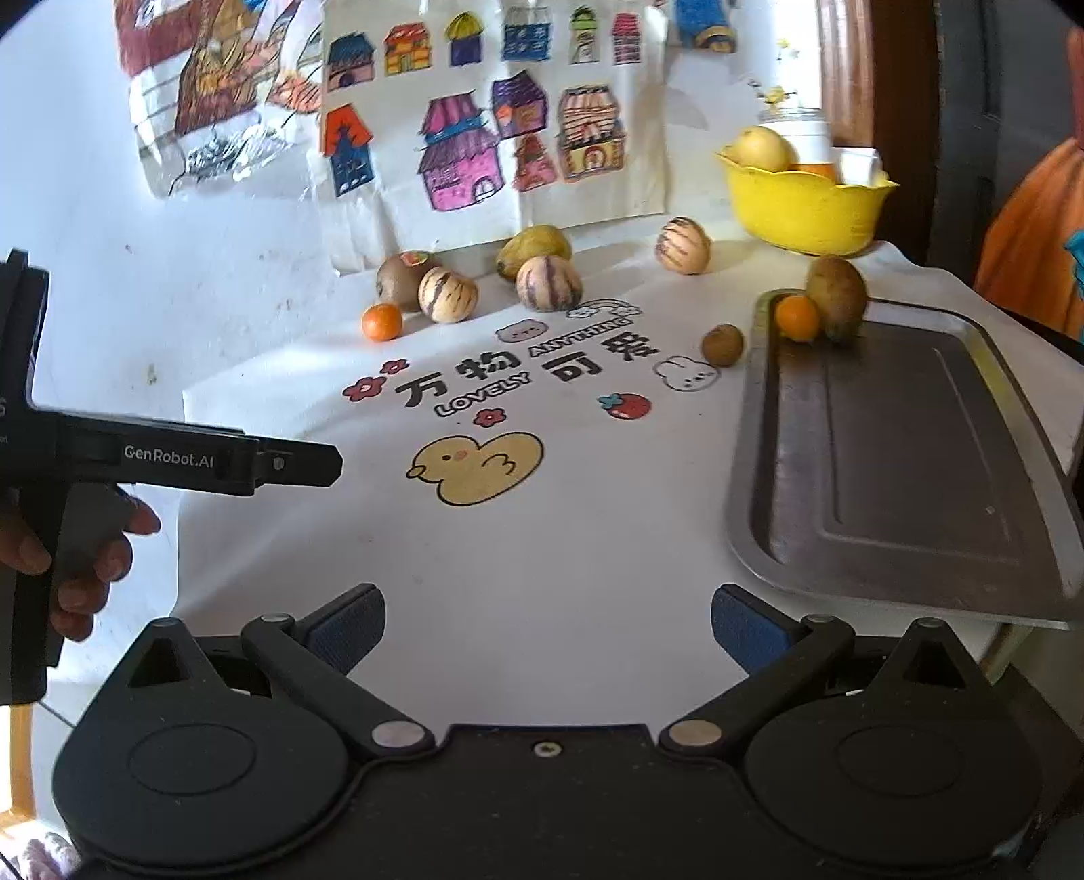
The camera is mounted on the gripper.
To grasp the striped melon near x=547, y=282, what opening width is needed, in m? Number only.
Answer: 0.05
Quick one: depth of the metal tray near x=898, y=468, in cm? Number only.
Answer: 22
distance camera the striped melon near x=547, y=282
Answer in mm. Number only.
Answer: 373
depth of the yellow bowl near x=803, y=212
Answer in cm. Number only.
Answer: 41
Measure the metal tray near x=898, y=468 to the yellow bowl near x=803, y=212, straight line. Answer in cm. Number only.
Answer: 32
